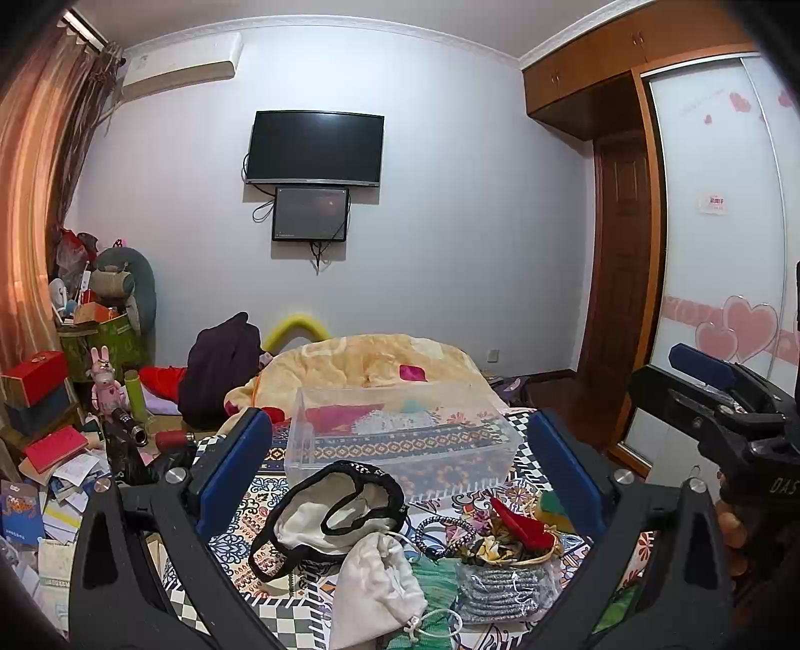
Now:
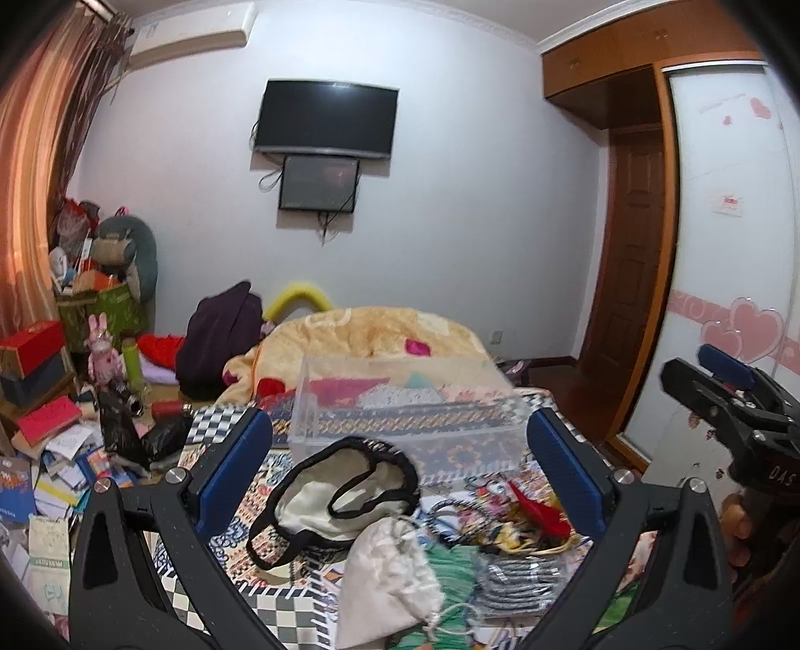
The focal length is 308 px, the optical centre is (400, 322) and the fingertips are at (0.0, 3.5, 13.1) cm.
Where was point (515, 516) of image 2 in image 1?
[499, 530]
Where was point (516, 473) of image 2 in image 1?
[503, 489]
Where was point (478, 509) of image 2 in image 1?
[462, 524]
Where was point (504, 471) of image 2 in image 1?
[491, 488]
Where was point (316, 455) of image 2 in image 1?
[309, 478]
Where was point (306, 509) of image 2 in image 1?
[302, 527]
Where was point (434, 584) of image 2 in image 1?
[419, 592]
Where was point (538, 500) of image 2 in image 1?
[524, 514]
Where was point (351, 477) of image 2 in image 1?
[341, 498]
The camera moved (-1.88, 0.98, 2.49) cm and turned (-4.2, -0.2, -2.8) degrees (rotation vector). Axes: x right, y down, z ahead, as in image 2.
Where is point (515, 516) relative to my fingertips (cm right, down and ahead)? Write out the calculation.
Same point in image 1: (499, 530)
Lens distortion: too large to triangulate
Estimated depth ~ 21.7 cm
Right of the camera ~ 10.1 cm
Down from the camera ~ 17.0 cm
From the fingertips = (right, down, depth) - fingertips = (10.1, 17.0, 21.7) - (0.0, 3.5, 13.1) = (10.1, 13.5, 8.6) cm
Would closing now pinch that exact spot? no
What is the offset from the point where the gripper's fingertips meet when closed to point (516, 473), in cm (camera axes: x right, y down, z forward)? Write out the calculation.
Same point in image 1: (503, 489)
Lens distortion: too large to triangulate
Estimated depth ~ 31.1 cm
Right of the camera ~ 13.6 cm
Down from the camera ~ 17.6 cm
From the fingertips = (right, down, depth) - fingertips = (13.6, 17.6, 31.1) - (0.0, 3.5, 13.1) = (13.6, 14.1, 18.0) cm
Would closing now pinch that exact spot? no
